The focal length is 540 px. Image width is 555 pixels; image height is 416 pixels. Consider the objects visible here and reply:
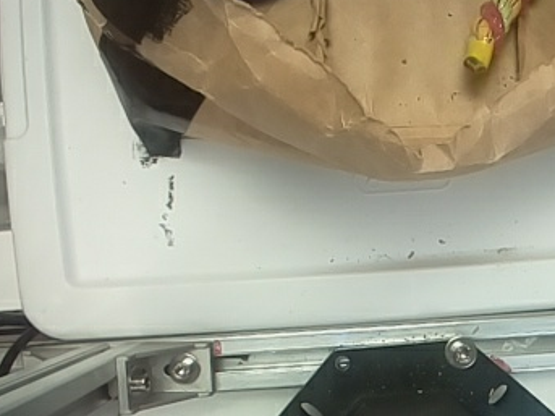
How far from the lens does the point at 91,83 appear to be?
11.76 inches

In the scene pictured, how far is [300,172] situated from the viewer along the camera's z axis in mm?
276

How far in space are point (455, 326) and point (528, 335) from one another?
0.124 feet

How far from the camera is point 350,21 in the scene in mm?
271

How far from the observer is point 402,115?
0.261 m

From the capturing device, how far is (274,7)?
27.4 cm

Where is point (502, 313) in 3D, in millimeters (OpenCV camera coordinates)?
(113, 52, 256)

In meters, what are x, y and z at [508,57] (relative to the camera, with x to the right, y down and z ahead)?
(0.111, -0.074, 0.257)

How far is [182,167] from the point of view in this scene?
11.25 inches

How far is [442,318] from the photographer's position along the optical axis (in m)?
0.258

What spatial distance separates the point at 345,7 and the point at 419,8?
0.037 m

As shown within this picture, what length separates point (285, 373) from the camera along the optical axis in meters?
0.267

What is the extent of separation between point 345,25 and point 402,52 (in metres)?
0.031

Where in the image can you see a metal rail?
(495, 347)

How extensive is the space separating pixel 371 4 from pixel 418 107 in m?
0.057
